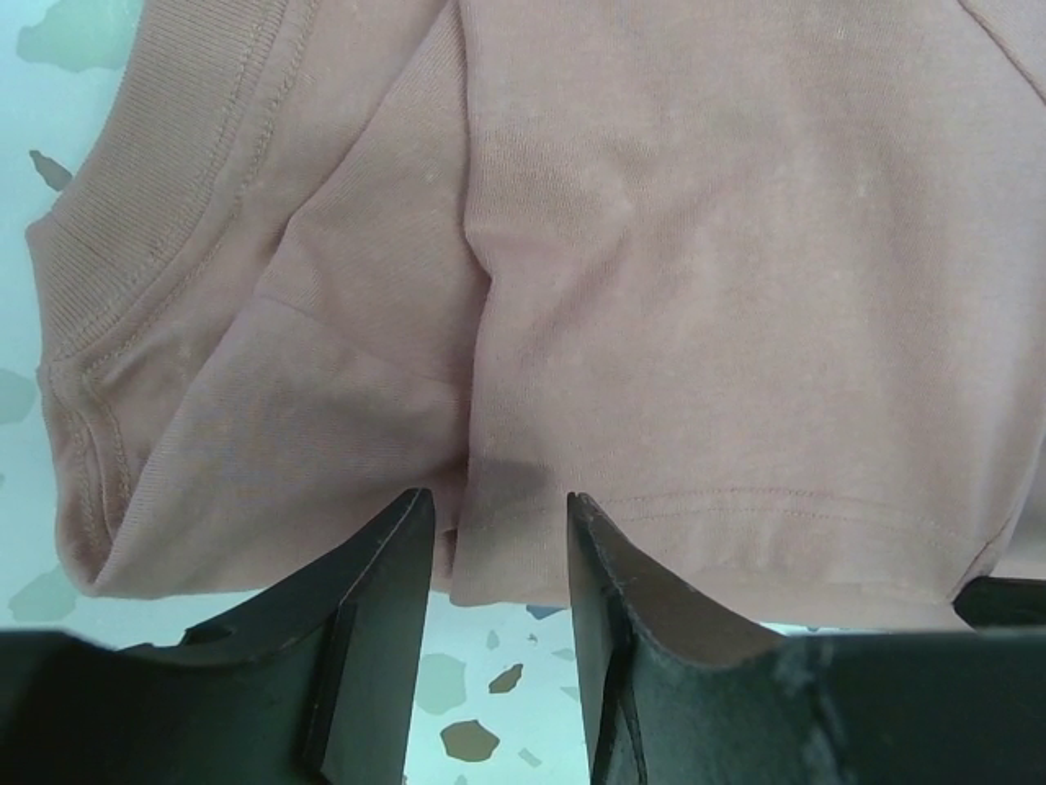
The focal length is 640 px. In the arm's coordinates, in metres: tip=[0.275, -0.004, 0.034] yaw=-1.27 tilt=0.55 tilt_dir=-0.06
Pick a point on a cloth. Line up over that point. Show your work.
Cloth: pixel (695, 265)
Spot straight below the gripper: (490, 481)
Error right in the picture ≈ 0.056 m
Error up in the picture ≈ 0.051 m
Picture right, in the arm's axes = (cos(yaw), sin(yaw)) = (cos(-1.27), sin(-1.27)) = (0.296, -0.955)
Picture up, in the arm's axes = (-sin(yaw), cos(yaw)) = (0.955, 0.296)
Move = error right × picture right + error up × picture up = 0.056 × (0.296, -0.955) + 0.051 × (0.955, 0.296) = (0.065, -0.038) m
Target = tip + move = (0.275, -0.004) + (0.065, -0.038) = (0.340, -0.042) m
Distance to move = √(0.065² + (-0.038)²) = 0.075 m
Already lined up (within 0.02 m)? 0.075 ≥ 0.02, so no
